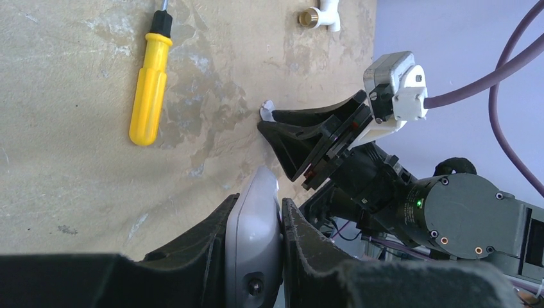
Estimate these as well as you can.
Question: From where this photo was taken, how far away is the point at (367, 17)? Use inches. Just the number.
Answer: 23.0

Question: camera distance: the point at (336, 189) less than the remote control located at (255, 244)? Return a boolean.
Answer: false

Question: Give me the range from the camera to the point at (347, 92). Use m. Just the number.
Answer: 0.561

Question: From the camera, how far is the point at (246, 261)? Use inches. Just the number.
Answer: 3.7

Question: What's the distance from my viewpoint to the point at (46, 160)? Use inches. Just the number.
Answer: 6.6

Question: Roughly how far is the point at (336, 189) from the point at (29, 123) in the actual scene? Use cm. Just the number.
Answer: 48.6

